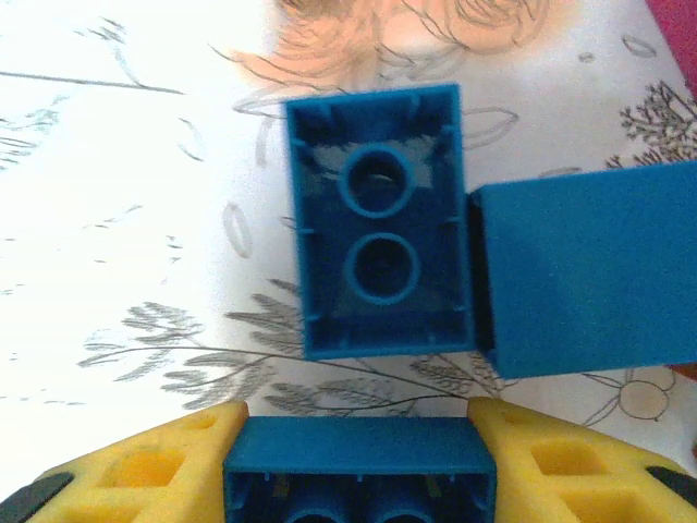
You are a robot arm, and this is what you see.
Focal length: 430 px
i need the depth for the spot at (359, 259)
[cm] Estimated at 8.4 centimeters.
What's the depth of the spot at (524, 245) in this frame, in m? Somewhere near 0.066 meters.
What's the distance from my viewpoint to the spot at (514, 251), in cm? 6.6 centimeters or so.
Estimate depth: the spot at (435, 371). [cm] The spot at (435, 371) sits about 10.0 centimeters away.
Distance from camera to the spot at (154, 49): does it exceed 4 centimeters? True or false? true
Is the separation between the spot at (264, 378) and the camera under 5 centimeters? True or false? false
